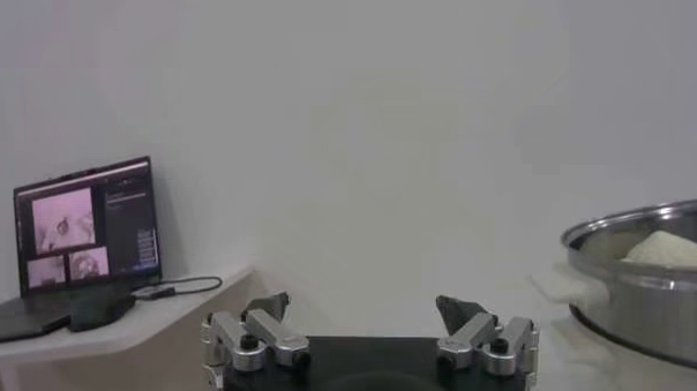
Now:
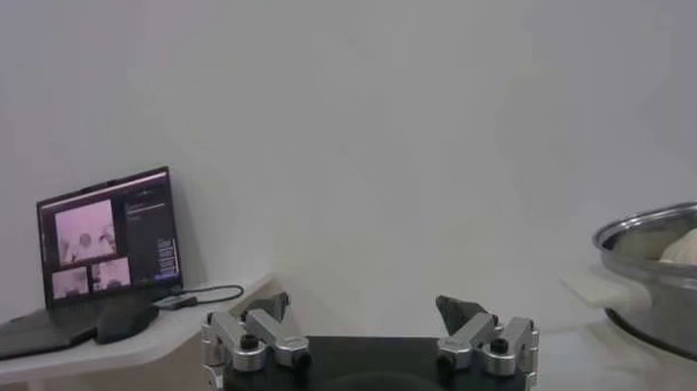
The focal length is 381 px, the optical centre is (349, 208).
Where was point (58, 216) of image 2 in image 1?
[35, 203]
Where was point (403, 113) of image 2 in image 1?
[386, 111]
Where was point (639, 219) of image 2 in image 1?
[606, 221]
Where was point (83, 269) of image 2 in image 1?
[60, 257]
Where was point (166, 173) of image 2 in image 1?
[148, 163]
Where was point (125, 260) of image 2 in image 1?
[103, 249]
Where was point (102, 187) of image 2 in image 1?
[81, 175]
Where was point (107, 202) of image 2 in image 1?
[87, 190]
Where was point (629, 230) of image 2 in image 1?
[596, 231]
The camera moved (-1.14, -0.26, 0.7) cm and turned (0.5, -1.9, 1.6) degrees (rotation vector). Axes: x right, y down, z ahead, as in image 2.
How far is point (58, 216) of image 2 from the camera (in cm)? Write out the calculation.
In image 1: (35, 203)
Lens distortion: small
Without the rotation = (35, 203) rotated by (-0.5, 1.9, -1.6) degrees = (56, 215)
Disparity in x = 56 - 58 = -2 px, too small to triangulate
Depth ~ 85.5 cm
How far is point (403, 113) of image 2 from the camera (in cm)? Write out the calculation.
In image 1: (386, 111)
Lens distortion: small
Without the rotation = (386, 111) rotated by (-0.5, 1.9, -1.6) degrees = (396, 113)
Disparity in x = 396 - 403 = -7 px, too small to triangulate
Depth ~ 69.7 cm
